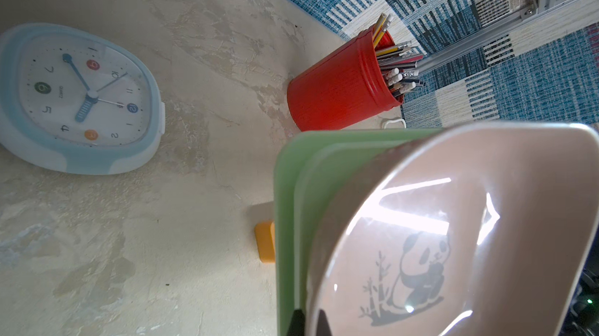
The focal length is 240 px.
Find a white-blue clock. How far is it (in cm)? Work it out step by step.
Pixel: (75, 106)
Opposite edges: (66, 171), (86, 33)
Size in the image = sqrt((86 - 66)**2 + (171 - 33)**2) = 139 px
Real size ~ 10.0 cm
Distance from the camera = focal length * real size / size in the image = 240 * 10.0 / 139 = 17.3 cm
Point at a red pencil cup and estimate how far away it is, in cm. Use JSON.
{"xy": [338, 93], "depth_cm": 34.5}
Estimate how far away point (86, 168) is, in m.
0.177
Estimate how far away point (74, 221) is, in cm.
18.5
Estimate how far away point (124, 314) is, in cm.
19.7
